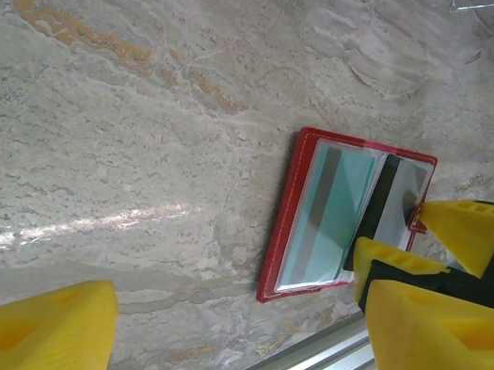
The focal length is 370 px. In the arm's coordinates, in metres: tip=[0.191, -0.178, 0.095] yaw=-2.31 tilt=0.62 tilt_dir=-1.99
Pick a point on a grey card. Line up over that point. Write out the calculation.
Grey card: pixel (398, 194)
Where the gripper would land: (131, 200)
Offset right in the picture ≈ 0.186 m
Offset up in the picture ≈ -0.033 m
Picture right, in the arm's axes = (cos(yaw), sin(yaw)) = (cos(-2.31), sin(-2.31)) = (-0.674, -0.739)
Picture up, in the arm's axes = (-sin(yaw), cos(yaw)) = (0.739, -0.674)
Move = offset right · picture right + offset up · picture up = 0.186 · (-0.674, -0.739) + (-0.033) · (0.739, -0.674) = (-0.150, -0.115) m
Goal = tip + move = (0.191, -0.178) + (-0.150, -0.115) = (0.041, -0.293) m
Length of the move = √((-0.150)² + (-0.115)²) = 0.189 m
Lined up before the move (within 0.02 m)? 0.189 ≥ 0.02, so no
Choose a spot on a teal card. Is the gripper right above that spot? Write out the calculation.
Teal card: pixel (330, 208)
Where the gripper would land: (131, 200)
Offset right in the picture ≈ 0.118 m
Offset up in the picture ≈ -0.028 m
Picture right, in the arm's axes = (cos(yaw), sin(yaw)) = (cos(-2.31), sin(-2.31)) = (-0.674, -0.739)
Picture up, in the arm's axes = (-sin(yaw), cos(yaw)) = (0.739, -0.674)
Move = offset right · picture right + offset up · picture up = 0.118 · (-0.674, -0.739) + (-0.028) · (0.739, -0.674) = (-0.100, -0.068) m
Goal = tip + move = (0.191, -0.178) + (-0.100, -0.068) = (0.091, -0.246) m
Length of the move = √((-0.100)² + (-0.068)²) = 0.121 m
Lined up (within 0.02 m)? 0.121 ≥ 0.02, so no
